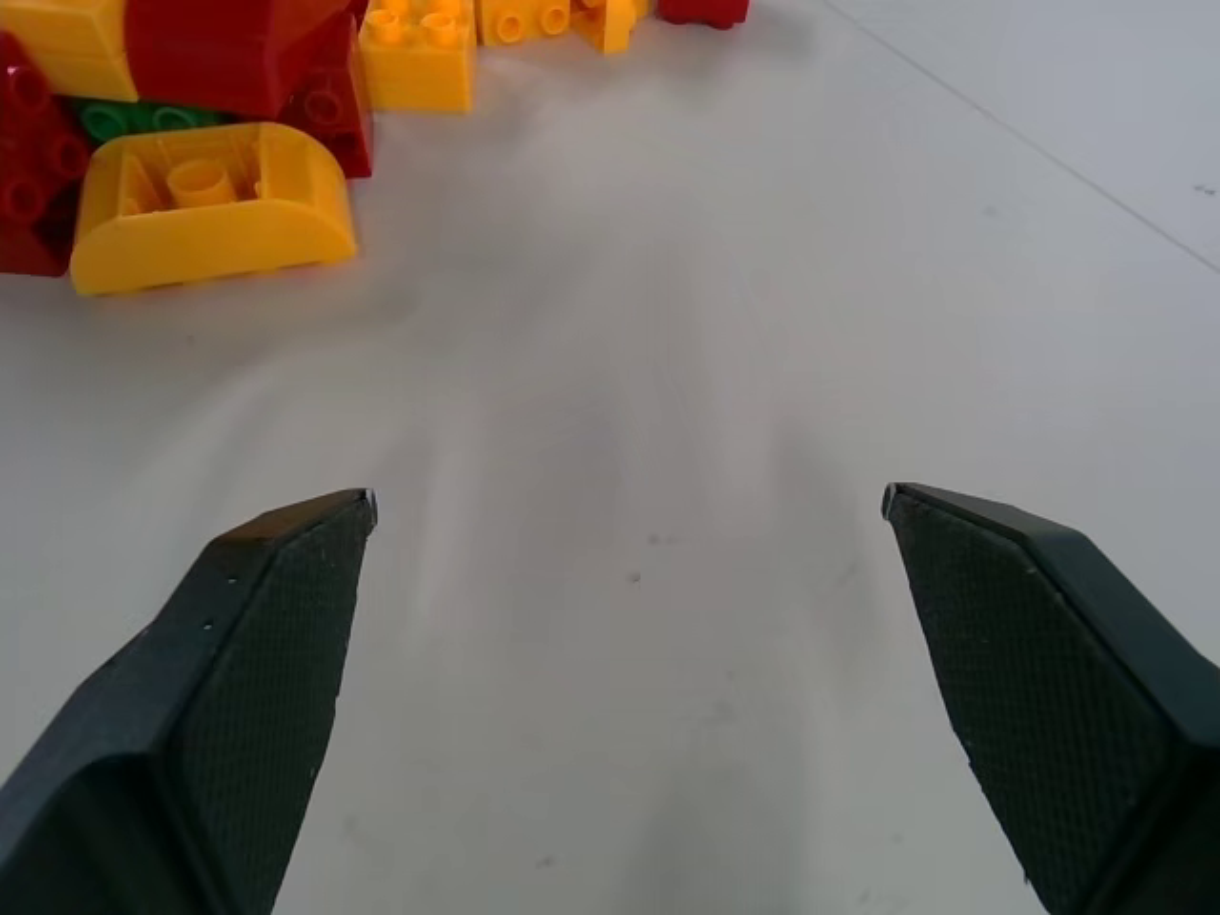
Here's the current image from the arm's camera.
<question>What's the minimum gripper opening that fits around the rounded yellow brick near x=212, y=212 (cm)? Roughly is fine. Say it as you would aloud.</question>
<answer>Three centimetres.</answer>
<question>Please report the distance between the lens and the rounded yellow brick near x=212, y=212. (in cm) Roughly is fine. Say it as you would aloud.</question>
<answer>Fifteen centimetres.</answer>
